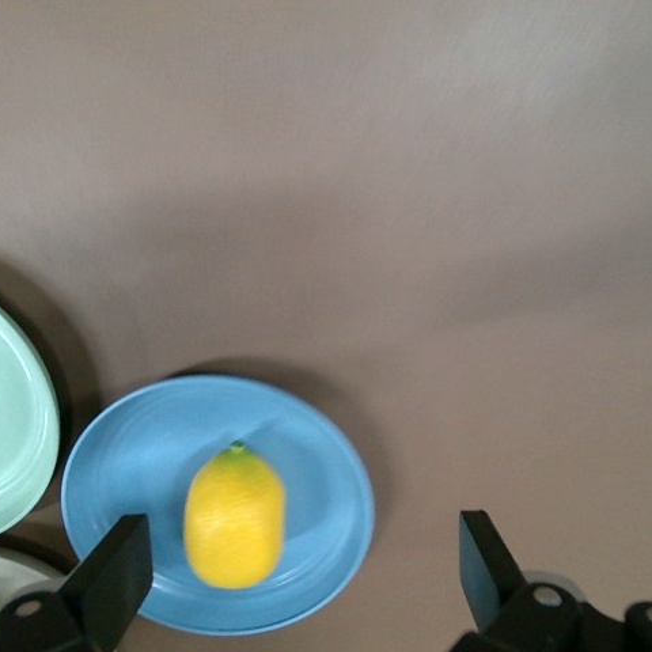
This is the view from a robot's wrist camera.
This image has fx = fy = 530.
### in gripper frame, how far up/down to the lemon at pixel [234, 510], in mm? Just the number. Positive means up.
-61

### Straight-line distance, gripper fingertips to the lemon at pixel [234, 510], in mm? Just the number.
155

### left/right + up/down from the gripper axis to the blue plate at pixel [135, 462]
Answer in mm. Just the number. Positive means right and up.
-123, -49

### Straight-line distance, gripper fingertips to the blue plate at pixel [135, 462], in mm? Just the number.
221

